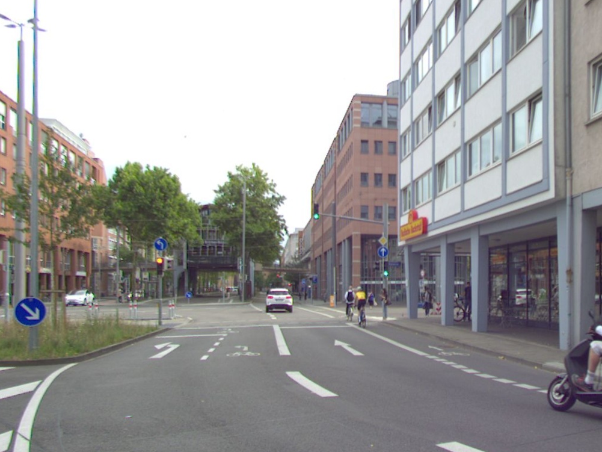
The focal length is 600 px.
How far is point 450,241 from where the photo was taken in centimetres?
2394

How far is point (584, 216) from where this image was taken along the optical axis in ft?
44.4

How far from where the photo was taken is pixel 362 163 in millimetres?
59296

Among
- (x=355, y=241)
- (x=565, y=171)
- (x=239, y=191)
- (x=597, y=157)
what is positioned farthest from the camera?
(x=239, y=191)

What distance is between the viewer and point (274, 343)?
1873cm

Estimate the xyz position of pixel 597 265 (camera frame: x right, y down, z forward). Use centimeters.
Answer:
(707, 87, 1345)

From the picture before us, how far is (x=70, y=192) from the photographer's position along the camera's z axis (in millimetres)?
19019

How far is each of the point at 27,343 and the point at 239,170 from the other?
222ft

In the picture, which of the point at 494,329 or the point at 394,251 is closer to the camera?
the point at 494,329

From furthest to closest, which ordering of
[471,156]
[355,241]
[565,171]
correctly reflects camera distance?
[355,241] → [471,156] → [565,171]

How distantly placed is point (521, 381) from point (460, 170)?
12.2m

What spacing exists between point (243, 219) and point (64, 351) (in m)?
64.9

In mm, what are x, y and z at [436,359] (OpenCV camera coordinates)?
(3247, 3094, 13883)

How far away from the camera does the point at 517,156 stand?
16377mm

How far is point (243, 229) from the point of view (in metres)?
77.4

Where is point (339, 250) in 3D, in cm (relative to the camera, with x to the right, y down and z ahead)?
(479, 287, 7210)

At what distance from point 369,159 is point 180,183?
91.5 feet

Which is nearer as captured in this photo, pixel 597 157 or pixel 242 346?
pixel 597 157

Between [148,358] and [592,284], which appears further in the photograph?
[148,358]

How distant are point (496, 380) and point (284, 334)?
13537 mm

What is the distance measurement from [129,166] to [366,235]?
32455mm

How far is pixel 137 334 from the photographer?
21758 millimetres

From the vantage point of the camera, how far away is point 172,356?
14948 mm
